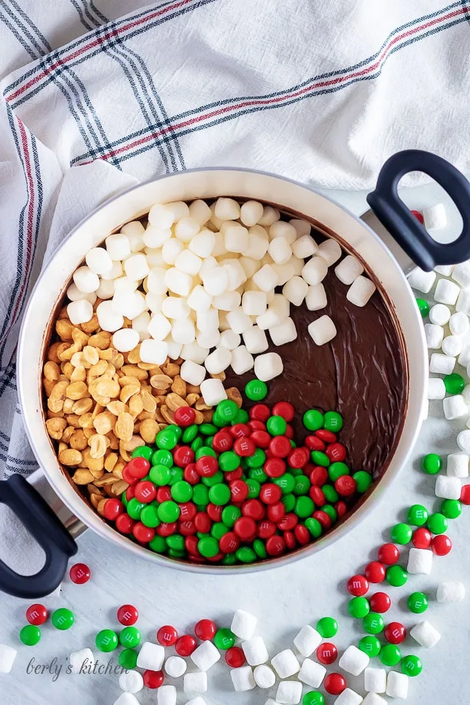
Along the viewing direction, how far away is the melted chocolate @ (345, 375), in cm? 59.8 centimeters from the camera.
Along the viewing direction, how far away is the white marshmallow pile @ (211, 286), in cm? 58.4 centimeters from the camera.
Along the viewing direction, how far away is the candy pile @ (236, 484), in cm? 59.3 centimeters from the camera.
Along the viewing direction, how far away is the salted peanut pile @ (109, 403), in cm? 58.2 centimeters from the camera.
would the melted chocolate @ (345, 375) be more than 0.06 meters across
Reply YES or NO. YES
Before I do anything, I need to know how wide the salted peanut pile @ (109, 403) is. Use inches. I'd put it at 4.2 inches.
